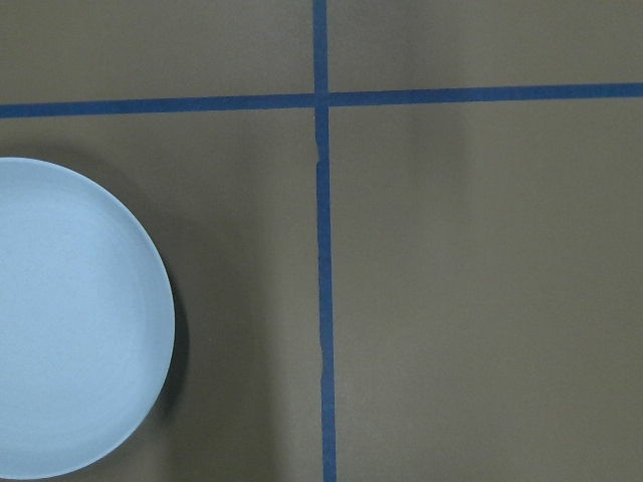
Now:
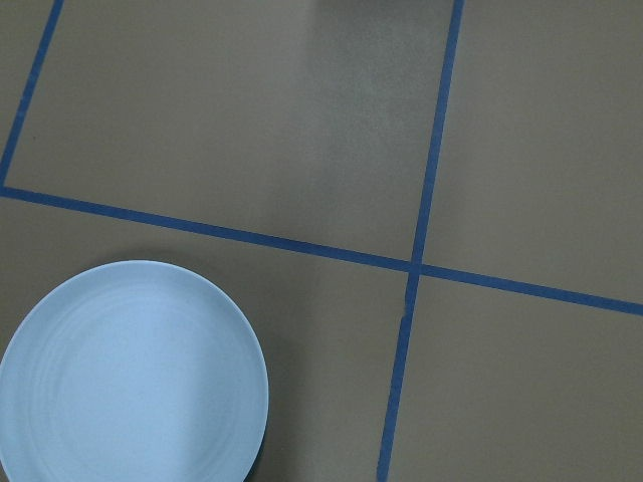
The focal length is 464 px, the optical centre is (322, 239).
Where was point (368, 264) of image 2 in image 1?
[263, 108]
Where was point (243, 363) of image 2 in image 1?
[138, 257]
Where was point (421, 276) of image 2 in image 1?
[329, 108]
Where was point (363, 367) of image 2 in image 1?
[282, 232]
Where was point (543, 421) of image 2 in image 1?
[502, 248]
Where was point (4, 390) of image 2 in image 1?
out of view
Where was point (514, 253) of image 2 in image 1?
[442, 54]
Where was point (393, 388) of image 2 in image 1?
[321, 248]
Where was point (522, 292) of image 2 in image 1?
[458, 101]
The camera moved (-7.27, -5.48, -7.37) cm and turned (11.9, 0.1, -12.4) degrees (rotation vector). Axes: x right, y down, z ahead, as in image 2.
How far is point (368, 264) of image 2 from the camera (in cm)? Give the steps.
Same point in image 1: (263, 108)
Lens distortion: small
Corrected for the turn = (263, 108) rotated by (-11.9, -0.1, 12.4) degrees = (283, 198)
Disparity in x = 283 - 368 = -85 px
Pixels from centre = 283 - 322 = -39 px
Depth = (focal length * move right - pixels from centre * move ahead) / disparity = (464 * (-7.27) - (-39) * (-7.37)) / (-85) = (-3373.28 - 287.43) / (-85) = -3660.71 / (-85) = 43.1 cm
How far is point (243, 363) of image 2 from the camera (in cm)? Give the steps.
Same point in image 1: (138, 257)
Lens distortion: small
Corrected for the turn = (138, 257) rotated by (-11.9, -0.1, 12.4) degrees = (123, 313)
Disparity in x = 123 - 243 = -120 px
Pixels from centre = 123 - 322 = -199 px
Depth = (focal length * move right - pixels from centre * move ahead) / disparity = (464 * (-7.27) - (-199) * (-7.37)) / (-120) = (-3373.28 - 1466.63) / (-120) = -4839.91 / (-120) = 40.3 cm
